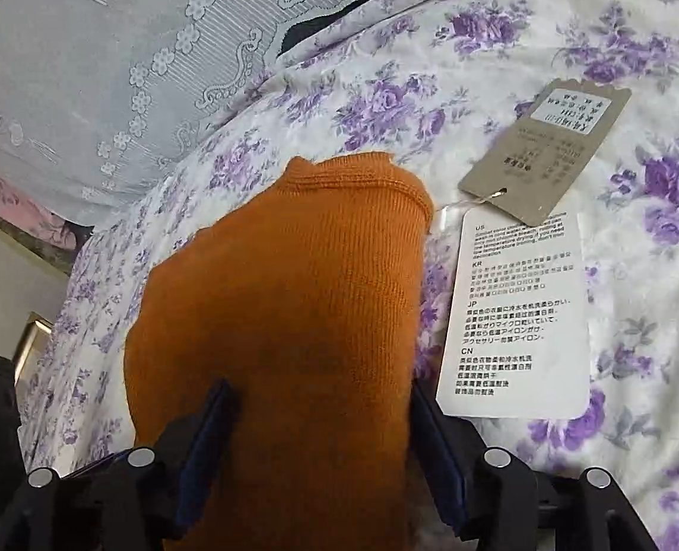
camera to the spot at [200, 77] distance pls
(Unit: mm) Around 475 mm
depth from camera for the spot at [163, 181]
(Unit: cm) Around 48.9 cm
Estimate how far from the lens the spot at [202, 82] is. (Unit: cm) Around 48.2 cm
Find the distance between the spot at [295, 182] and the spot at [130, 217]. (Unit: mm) Around 619 mm
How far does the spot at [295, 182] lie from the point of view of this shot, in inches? Around 5.7 in
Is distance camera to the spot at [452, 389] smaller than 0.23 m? Yep
